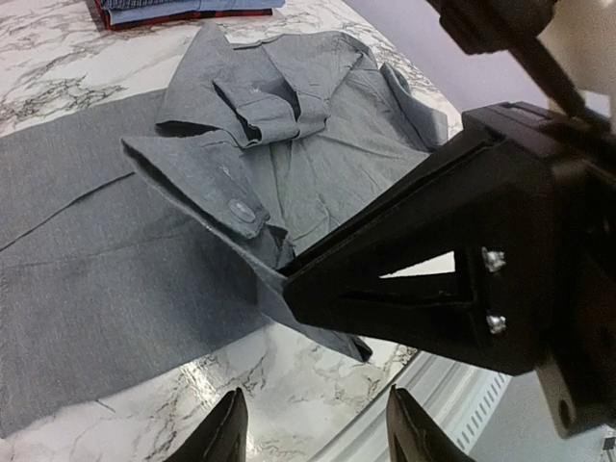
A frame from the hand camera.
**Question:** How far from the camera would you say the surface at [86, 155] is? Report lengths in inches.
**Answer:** 8.9 inches

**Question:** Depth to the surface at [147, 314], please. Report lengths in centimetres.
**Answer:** 20.1 centimetres

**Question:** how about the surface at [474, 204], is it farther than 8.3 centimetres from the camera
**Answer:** no

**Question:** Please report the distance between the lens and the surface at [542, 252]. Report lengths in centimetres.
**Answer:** 5.6 centimetres

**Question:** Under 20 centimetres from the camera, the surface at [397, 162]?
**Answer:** no

